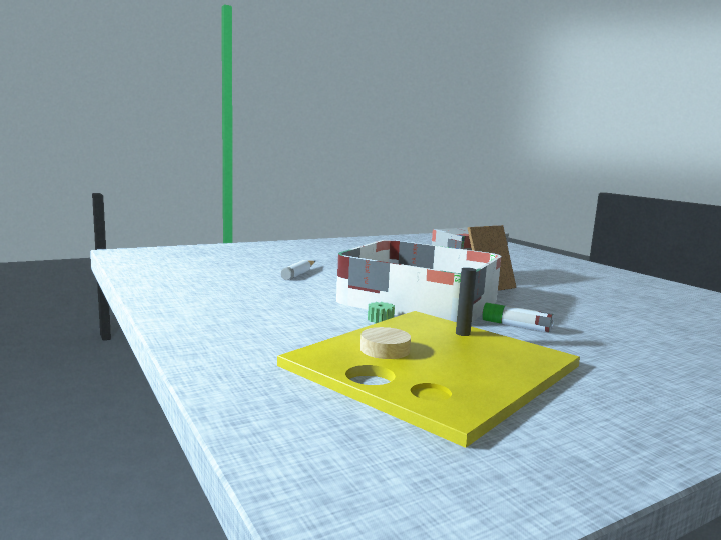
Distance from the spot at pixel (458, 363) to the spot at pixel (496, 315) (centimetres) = 13.9
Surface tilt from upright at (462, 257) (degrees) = 0
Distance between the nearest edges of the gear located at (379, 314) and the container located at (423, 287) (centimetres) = 1.0
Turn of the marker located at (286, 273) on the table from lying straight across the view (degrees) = 71
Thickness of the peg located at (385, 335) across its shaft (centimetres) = 3.9
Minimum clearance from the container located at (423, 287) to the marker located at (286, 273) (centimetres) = 8.4
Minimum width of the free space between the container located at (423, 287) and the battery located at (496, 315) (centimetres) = 0.7
